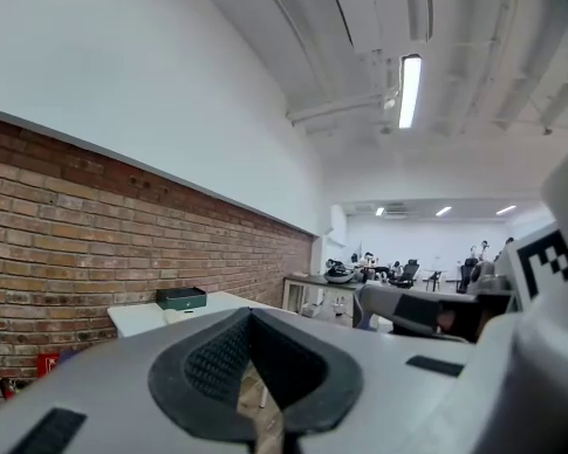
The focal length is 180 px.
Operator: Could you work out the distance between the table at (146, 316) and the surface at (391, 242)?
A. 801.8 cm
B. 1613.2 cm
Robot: A. 801.8 cm
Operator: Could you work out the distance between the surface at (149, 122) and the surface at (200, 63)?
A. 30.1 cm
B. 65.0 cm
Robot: B. 65.0 cm
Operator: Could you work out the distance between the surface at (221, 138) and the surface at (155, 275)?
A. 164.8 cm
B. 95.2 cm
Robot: B. 95.2 cm
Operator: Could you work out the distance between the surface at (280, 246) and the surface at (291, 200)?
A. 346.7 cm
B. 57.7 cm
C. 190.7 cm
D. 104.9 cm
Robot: B. 57.7 cm
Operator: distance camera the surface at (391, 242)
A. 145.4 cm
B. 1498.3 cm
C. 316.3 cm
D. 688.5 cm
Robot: D. 688.5 cm
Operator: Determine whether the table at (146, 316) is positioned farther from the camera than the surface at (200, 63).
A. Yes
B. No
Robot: B. No
